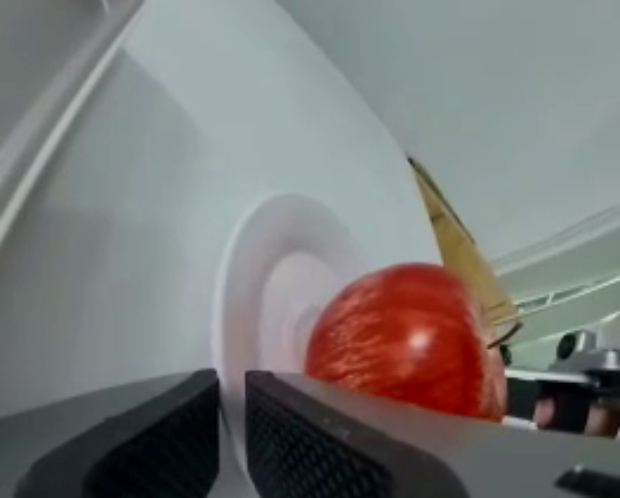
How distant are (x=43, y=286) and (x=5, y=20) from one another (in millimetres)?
89

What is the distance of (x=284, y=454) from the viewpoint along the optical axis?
9.1cm

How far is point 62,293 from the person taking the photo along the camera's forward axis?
83 millimetres

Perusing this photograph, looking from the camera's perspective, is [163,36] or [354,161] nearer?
[163,36]

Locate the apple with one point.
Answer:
(406, 336)

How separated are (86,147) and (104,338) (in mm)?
65

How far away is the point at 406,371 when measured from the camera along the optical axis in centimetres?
12.5

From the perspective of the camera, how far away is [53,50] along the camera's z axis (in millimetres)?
87

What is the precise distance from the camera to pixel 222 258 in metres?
0.144

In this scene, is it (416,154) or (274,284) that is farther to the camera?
(416,154)

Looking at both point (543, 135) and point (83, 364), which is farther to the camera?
point (543, 135)

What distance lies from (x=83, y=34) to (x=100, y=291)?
94mm

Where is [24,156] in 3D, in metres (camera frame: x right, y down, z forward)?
(-0.074, -0.023, 0.072)

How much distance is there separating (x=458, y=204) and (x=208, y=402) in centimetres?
107.0

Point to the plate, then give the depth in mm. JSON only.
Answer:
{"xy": [260, 286], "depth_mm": 150}

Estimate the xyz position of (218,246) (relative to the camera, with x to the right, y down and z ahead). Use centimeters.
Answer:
(-3.8, -0.1, 14.4)

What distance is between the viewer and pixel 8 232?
7.3cm

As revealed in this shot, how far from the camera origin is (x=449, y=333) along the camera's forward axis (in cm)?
12.8

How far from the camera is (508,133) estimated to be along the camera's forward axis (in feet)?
2.619
